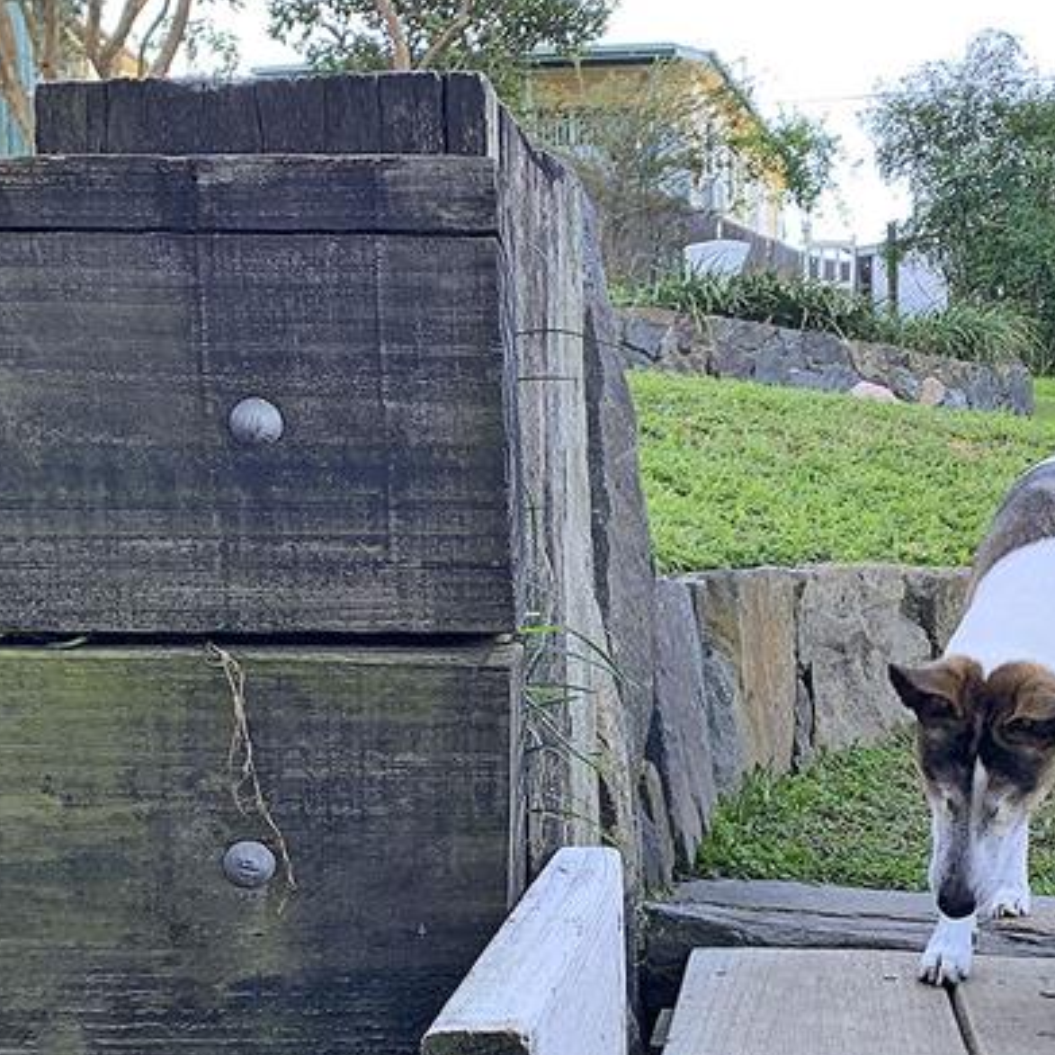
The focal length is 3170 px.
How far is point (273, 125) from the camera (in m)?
1.308
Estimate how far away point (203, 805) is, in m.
1.294
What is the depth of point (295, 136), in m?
1.306
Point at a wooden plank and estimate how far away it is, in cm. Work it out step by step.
Pixel: (573, 519)
Edge pixels: (492, 103), (611, 843)
Apparent span = √((611 − 492)² + (843 − 103)²) = 750 px
Actual span ≈ 34.5 cm
Distance from the camera = focal length × actual span / apparent span = 3170 × 34.5 / 750 = 145.8 cm
